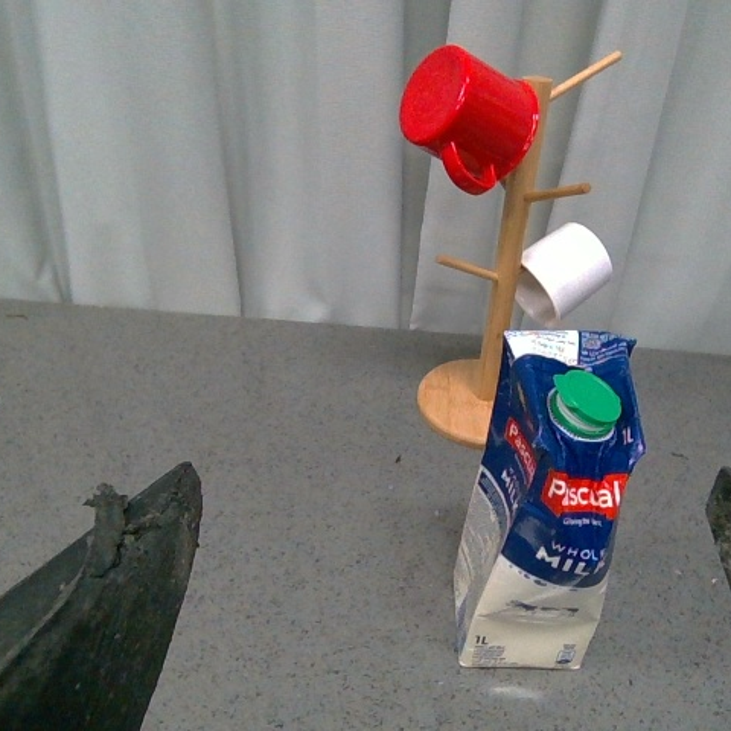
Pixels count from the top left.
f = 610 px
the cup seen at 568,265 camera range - 20.0 in
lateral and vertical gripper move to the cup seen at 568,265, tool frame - 5.4 in right / 4.2 in down
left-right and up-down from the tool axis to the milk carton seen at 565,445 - 2.6 in right / 3.8 in down
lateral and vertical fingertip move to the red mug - 1.6 in right / 0.7 in up
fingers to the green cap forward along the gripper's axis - 5.9 in
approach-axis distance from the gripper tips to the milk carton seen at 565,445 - 5.5 in
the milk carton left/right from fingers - 2.6 in right
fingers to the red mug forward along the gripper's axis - 13.4 in
